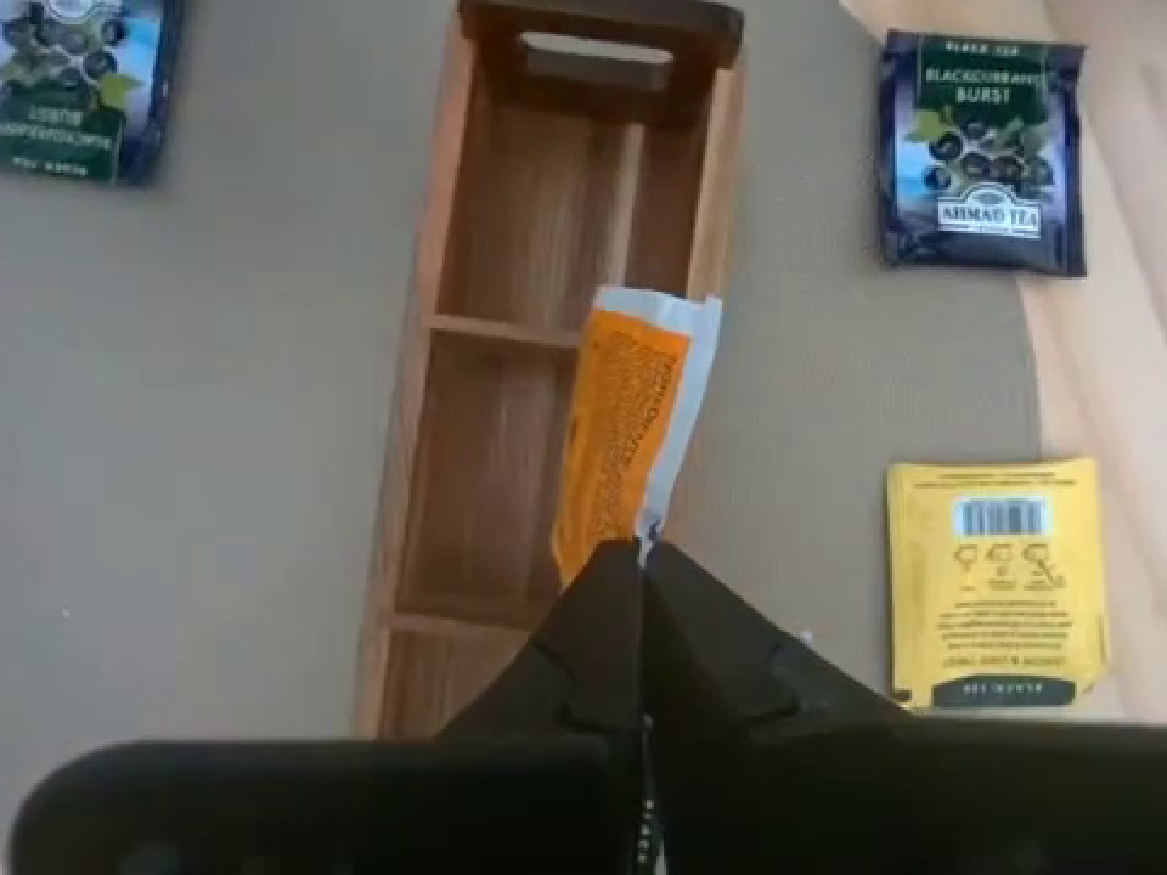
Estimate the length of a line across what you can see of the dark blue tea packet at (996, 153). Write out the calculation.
Real span ≈ 6.2 cm
Opposite edges: (881, 151), (1078, 156)
Span in the image = sqrt((1078 - 881)^2 + (156 - 151)^2) = 197 px
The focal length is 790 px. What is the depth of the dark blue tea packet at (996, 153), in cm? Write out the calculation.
Depth = focal length * real span / span in the image = 790 * 6.2 / 197 = 24.9 cm
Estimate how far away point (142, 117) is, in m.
0.249
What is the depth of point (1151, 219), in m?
0.250
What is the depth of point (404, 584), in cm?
21.1
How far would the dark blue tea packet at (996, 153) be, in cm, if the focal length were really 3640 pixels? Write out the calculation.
Depth = focal length * real span / span in the image = 3640 * 6.2 / 197 = 114.6 cm
